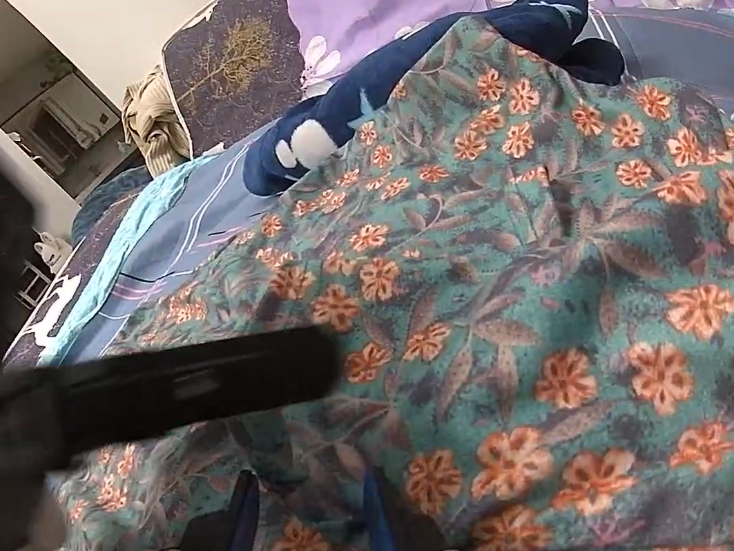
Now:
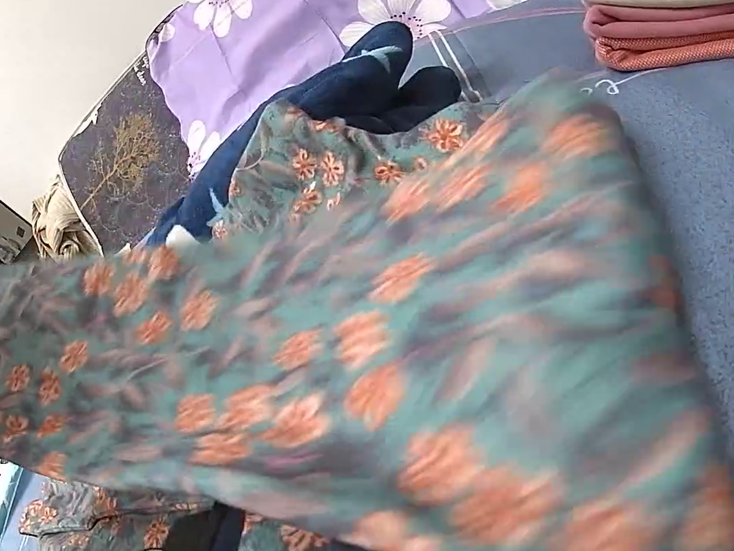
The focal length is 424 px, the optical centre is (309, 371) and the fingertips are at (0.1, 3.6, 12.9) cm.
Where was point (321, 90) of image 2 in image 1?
[515, 22]
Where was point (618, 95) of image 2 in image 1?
out of view
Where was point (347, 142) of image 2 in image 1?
[548, 75]
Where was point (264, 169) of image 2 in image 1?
[442, 79]
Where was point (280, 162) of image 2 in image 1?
[463, 76]
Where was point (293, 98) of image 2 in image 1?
[487, 20]
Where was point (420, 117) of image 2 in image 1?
[602, 78]
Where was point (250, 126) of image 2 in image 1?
[428, 36]
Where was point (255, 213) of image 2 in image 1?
[416, 121]
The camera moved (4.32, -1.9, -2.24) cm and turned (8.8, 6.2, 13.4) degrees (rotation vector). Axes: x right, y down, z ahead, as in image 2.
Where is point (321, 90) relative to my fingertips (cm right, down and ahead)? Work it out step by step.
Same point in image 1: (515, 22)
Lens distortion: too large to triangulate
Depth ≈ 23.0 cm
Right of the camera ≈ 0.8 cm
Down from the camera ≈ -18.0 cm
Offset = (right, down, depth) − fingertips = (0.8, -18.0, 23.0) − (0.1, 3.6, 12.9) = (0.7, -21.6, 10.1) cm
Between the fingers? no
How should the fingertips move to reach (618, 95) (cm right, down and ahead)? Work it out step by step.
Same point in image 1: out of view, so can't triangulate
Depth ≈ 11.9 cm
Right of the camera ≈ 13.8 cm
Down from the camera ≈ -12.3 cm
Offset = (right, down, depth) − fingertips = (13.8, -12.3, 11.9) − (0.1, 3.6, 12.9) = (13.7, -15.9, -1.0) cm
Between the fingers? no
